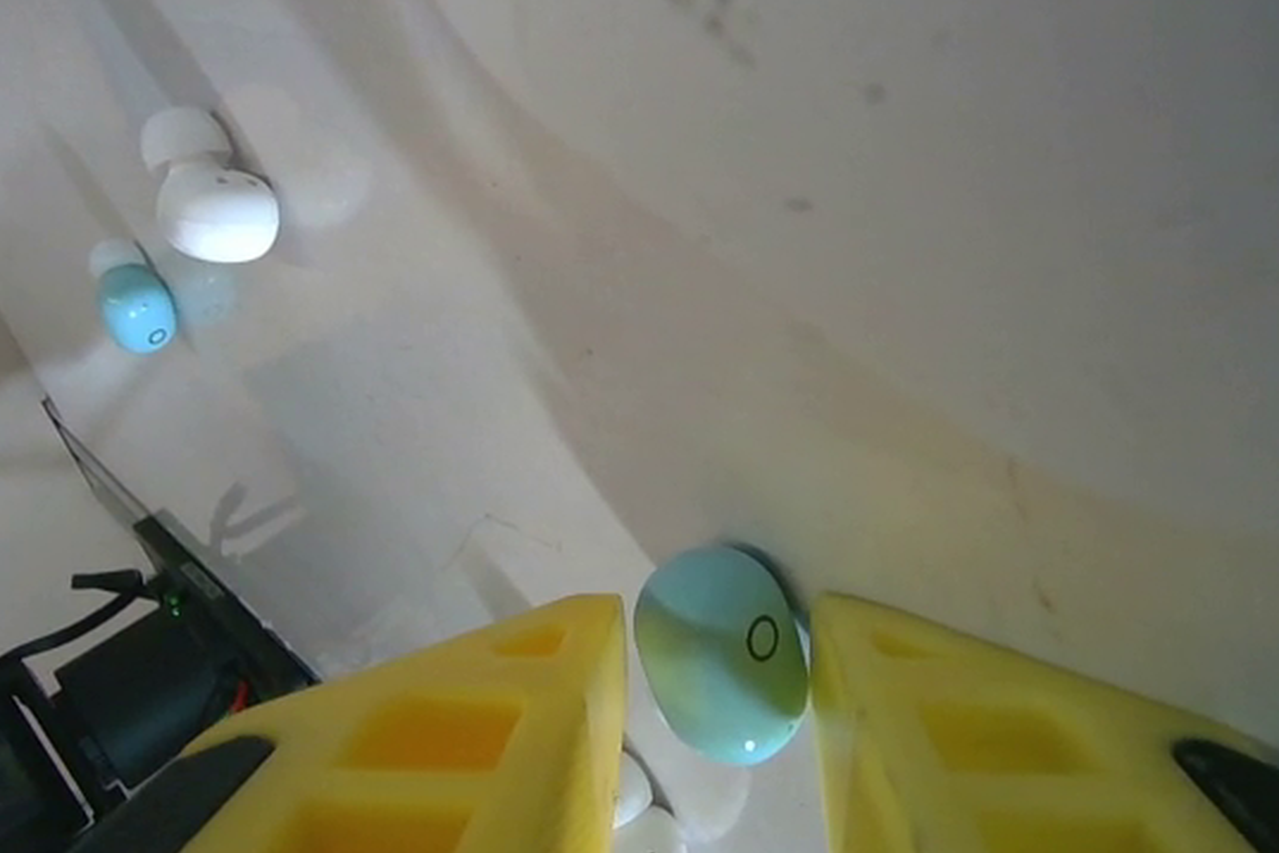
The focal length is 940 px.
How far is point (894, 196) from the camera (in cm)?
6.3
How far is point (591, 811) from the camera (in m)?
0.07
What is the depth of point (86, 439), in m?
0.55
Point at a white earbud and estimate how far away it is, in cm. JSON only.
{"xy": [220, 210], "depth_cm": 13.6}
